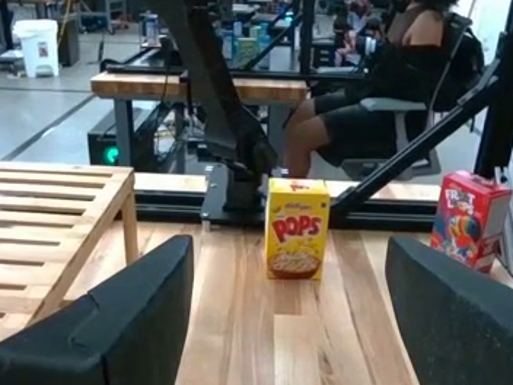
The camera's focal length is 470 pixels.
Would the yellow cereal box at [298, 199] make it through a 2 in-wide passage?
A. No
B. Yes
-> A
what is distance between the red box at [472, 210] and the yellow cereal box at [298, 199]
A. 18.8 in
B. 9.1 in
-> B
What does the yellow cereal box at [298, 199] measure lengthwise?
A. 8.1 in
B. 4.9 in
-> B
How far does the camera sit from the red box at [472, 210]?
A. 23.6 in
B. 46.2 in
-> A
